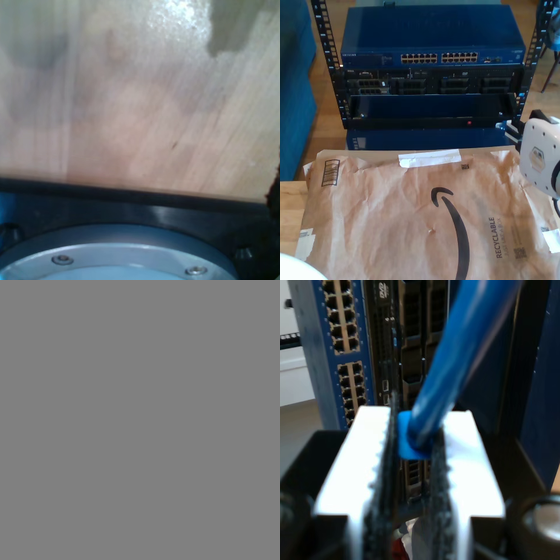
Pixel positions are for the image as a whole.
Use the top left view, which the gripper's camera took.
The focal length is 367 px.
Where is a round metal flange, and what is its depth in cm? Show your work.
Location: (113, 260)
Edge pixels: (0, 257), (225, 257)
Apparent size = 225 − 0 = 225 px
Real size ≈ 9.1 cm
Distance from the camera = focal length × real size / apparent size = 367 × 9.1 / 225 = 14.8 cm
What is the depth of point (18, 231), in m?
0.146
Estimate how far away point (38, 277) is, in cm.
14.9
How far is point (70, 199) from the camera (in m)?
0.132
